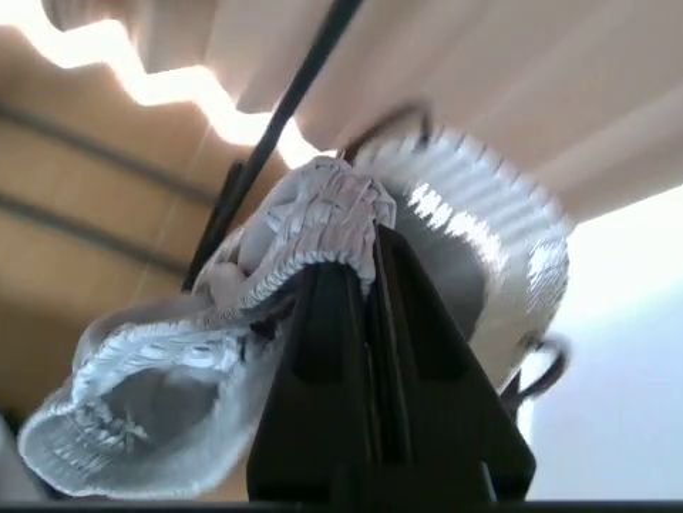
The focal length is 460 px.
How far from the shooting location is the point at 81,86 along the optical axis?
763mm

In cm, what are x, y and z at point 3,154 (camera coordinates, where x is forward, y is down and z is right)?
(69.9, -15.7, -52.1)

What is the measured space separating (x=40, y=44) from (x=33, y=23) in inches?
1.46

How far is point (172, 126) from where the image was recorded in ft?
2.704

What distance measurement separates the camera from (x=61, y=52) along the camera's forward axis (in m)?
0.761

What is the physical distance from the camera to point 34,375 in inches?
27.38

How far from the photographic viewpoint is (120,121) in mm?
781

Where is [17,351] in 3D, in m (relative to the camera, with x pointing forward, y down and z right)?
(0.685, 0.143, -0.489)

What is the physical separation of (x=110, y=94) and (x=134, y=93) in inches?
1.55

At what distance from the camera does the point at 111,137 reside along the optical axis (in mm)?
769

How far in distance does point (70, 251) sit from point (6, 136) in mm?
202

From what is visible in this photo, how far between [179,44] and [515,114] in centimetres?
55.6

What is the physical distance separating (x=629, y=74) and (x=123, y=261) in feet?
2.690

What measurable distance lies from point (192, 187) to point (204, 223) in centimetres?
6.7

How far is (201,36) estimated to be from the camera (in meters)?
0.717

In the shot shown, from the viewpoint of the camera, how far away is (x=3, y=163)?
696 mm

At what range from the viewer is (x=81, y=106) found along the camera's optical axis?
75.7 cm

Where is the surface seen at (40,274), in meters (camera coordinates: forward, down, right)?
(0.712, 0.028, -0.471)
